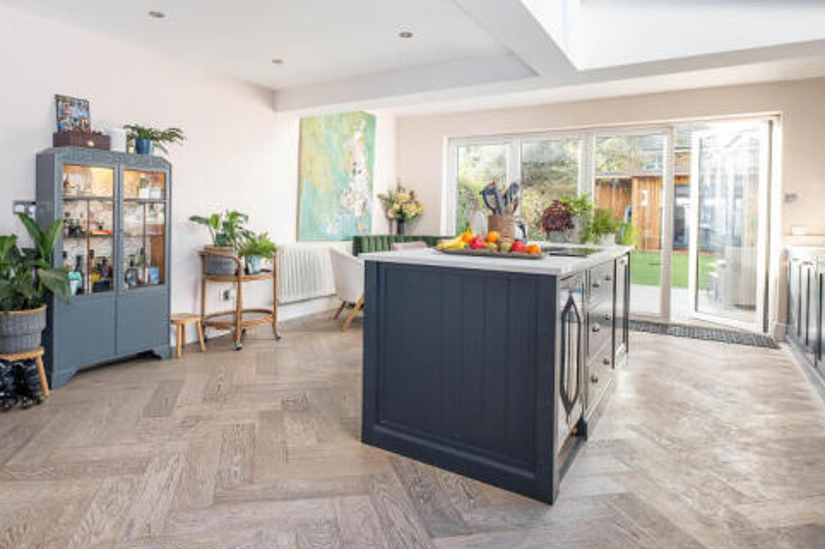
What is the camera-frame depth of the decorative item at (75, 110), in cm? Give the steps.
Edge pixels: (62, 94), (62, 131)
Actual span across the view ≈ 25.7 cm
Span in the image = 131 - 94 = 37 px
Focal length ≈ 470 px
Depth = focal length * actual span / span in the image = 470 * 25.7 / 37 = 326.5 cm
